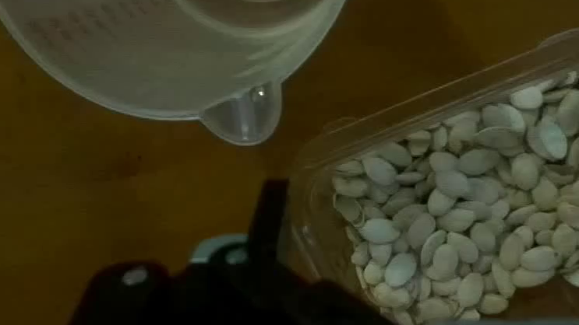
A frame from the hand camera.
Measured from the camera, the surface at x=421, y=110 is 30.4 cm away.
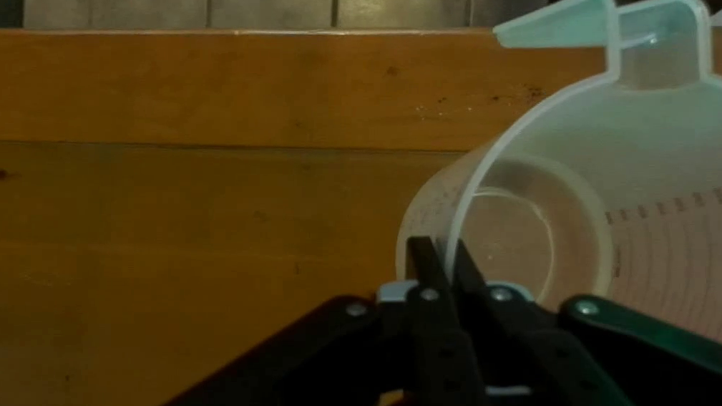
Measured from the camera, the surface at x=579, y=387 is 8.9 cm away.
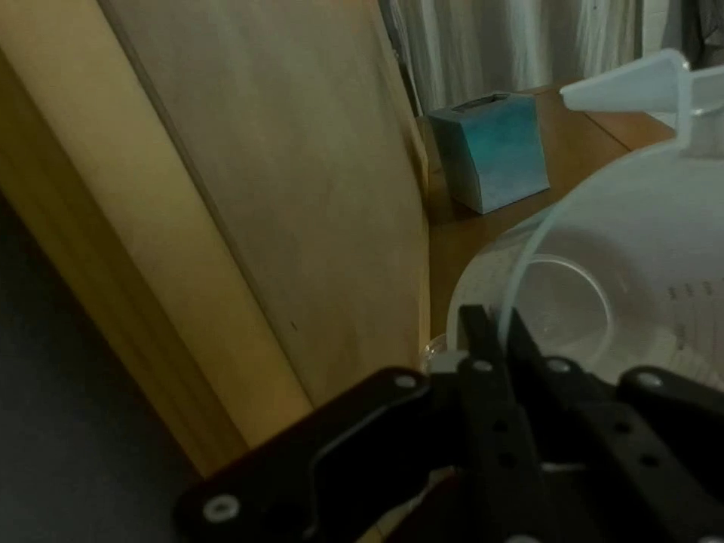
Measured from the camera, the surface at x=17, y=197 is 13.1 cm away.
